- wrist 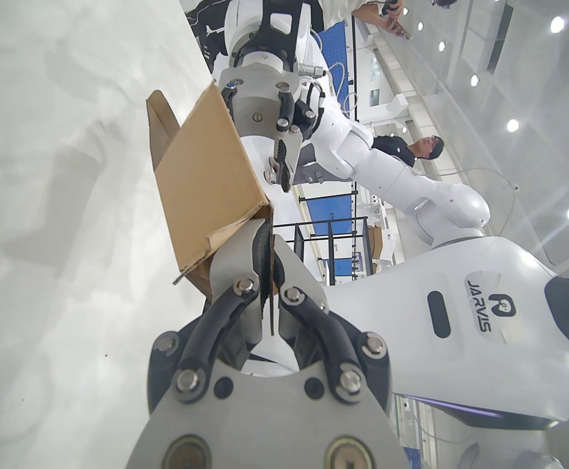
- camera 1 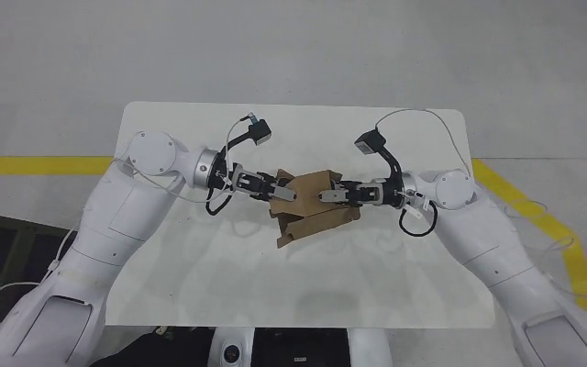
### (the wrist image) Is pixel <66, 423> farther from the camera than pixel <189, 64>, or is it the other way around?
Pixel <189, 64>

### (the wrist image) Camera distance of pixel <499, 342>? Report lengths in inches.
9.7 inches

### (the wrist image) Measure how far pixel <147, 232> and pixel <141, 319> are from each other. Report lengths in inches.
4.7 inches

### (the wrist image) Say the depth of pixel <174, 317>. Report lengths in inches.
13.3 inches

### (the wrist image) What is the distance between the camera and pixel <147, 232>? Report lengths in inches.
11.8 inches

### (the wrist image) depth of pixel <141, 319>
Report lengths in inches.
10.9 inches

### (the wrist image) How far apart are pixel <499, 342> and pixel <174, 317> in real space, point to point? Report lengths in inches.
18.0 inches

